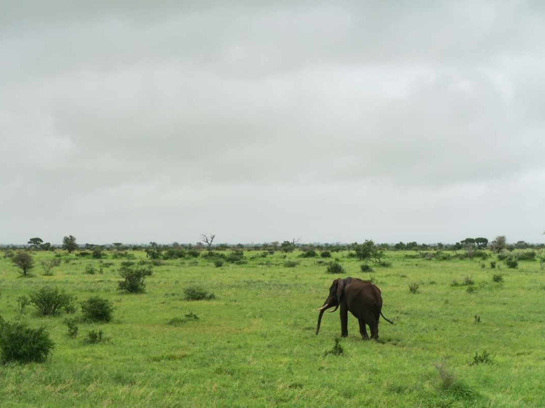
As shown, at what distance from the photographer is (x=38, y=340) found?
1200 centimetres

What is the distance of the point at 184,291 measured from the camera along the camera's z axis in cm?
2598

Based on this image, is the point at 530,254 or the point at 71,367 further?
the point at 530,254

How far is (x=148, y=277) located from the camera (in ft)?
121

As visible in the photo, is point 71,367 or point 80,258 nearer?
point 71,367

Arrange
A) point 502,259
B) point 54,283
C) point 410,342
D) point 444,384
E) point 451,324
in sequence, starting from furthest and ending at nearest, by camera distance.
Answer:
point 502,259
point 54,283
point 451,324
point 410,342
point 444,384

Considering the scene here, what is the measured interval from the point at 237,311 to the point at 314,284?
1187 cm

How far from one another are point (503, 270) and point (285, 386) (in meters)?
40.5

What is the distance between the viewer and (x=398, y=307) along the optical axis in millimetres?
22131

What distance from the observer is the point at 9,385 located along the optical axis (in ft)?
32.4

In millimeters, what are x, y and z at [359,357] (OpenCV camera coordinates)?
(2606, 4637, 12797)

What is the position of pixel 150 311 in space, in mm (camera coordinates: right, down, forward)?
(-6129, 5430, 21049)

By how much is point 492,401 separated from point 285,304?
1445 cm

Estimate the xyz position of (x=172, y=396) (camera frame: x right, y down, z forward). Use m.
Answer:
(-2.26, 4.35, 9.46)

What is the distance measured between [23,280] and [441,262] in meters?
45.8

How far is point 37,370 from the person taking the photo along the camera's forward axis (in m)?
11.0

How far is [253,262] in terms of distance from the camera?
54696 millimetres

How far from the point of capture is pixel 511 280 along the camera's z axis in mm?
34277

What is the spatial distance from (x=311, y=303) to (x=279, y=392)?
14007 mm

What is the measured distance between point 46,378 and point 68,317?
893 cm

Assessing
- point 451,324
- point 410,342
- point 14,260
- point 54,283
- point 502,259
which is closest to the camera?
point 410,342

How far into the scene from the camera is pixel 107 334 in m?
15.8

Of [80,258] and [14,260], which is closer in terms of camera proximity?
[14,260]
